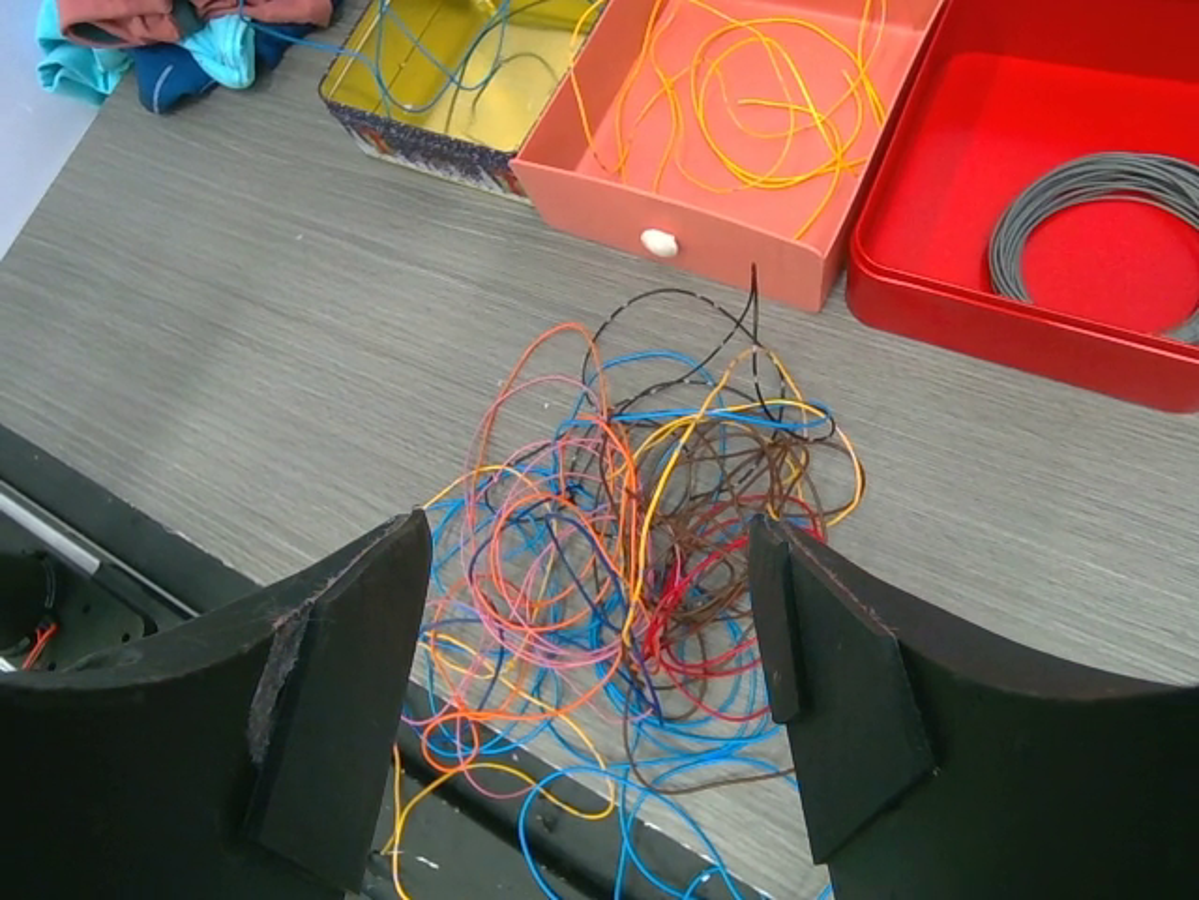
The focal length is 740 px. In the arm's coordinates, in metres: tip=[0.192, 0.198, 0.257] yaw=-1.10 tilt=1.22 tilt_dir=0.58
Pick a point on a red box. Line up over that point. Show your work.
Red box: pixel (1031, 85)
Going straight down, the gripper lands at: (728, 636)
Offset right in the picture ≈ 0.185 m
Offset up in the picture ≈ 0.297 m
Picture right, in the arm's axes = (cos(yaw), sin(yaw)) = (cos(-1.10), sin(-1.10)) = (0.454, -0.891)
Picture up, in the arm's axes = (-sin(yaw), cos(yaw)) = (0.891, 0.454)
Move = offset right * picture right + offset up * picture up = 0.185 * (0.454, -0.891) + 0.297 * (0.891, 0.454) = (0.349, -0.030) m
Goal = tip + move = (0.192, 0.198) + (0.349, -0.030) = (0.541, 0.168) m
Length of the move = sqrt(0.349^2 + (-0.030)^2) = 0.350 m
Lined up already (within 0.02 m)? 0.350 >= 0.02, so no
